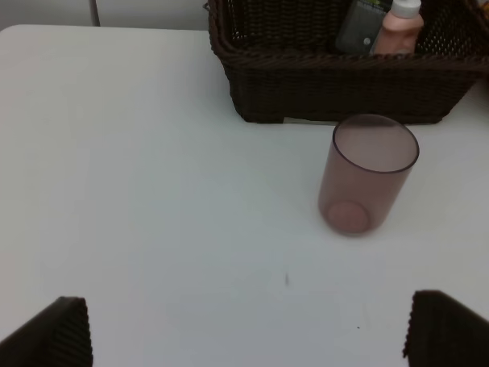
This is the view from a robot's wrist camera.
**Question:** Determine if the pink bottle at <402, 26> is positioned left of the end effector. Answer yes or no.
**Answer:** No

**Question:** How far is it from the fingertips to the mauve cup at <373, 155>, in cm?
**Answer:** 32.8 cm

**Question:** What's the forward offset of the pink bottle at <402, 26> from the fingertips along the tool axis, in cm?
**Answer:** 41.5 cm

